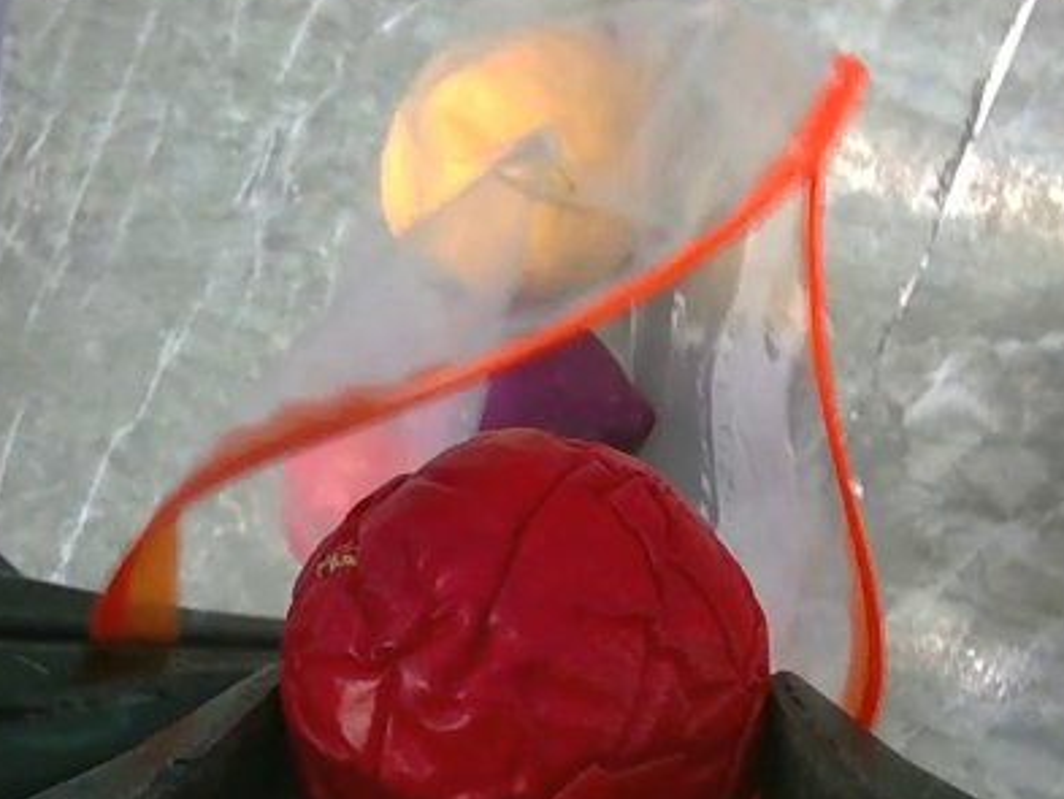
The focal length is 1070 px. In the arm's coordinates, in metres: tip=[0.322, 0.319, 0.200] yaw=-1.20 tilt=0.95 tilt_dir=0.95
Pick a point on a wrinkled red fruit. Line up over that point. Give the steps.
Wrinkled red fruit: at (523, 667)
Going straight down, the gripper lands at: (527, 692)
Error right in the image: about 0.020 m
Error up in the image: about 0.010 m
Image right, in the arm's axes = (cos(yaw), sin(yaw)) = (cos(-1.20), sin(-1.20)) = (0.362, -0.932)
Image up, in the arm's axes = (-sin(yaw), cos(yaw)) = (0.932, 0.362)
Move = error right * image right + error up * image up = 0.020 * (0.362, -0.932) + 0.010 * (0.932, 0.362) = (0.017, -0.015) m
Goal = tip + move = (0.322, 0.319) + (0.017, -0.015) = (0.339, 0.304) m
Length of the move = sqrt(0.017^2 + (-0.015)^2) = 0.023 m
Lined up to begin with (within 0.02 m)? 0.023 >= 0.02, so no
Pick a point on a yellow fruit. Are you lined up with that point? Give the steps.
Yellow fruit: at (564, 85)
Going straight down, the gripper lands at: (527, 692)
Error right in the image: about -0.130 m, after correcting for the viewing angle (in raw pixels, the point is right of the landing spot)
Error up in the image: about 0.147 m
Image right, in the arm's axes = (cos(yaw), sin(yaw)) = (cos(-1.20), sin(-1.20)) = (0.362, -0.932)
Image up, in the arm's axes = (-sin(yaw), cos(yaw)) = (0.932, 0.362)
Move = error right * image right + error up * image up = -0.130 * (0.362, -0.932) + 0.147 * (0.932, 0.362) = (0.090, 0.174) m
Goal = tip + move = (0.322, 0.319) + (0.090, 0.174) = (0.412, 0.493) m
Length of the move = sqrt(0.090^2 + 0.174^2) = 0.196 m
Lined up (within 0.02 m)? 0.196 >= 0.02, so no
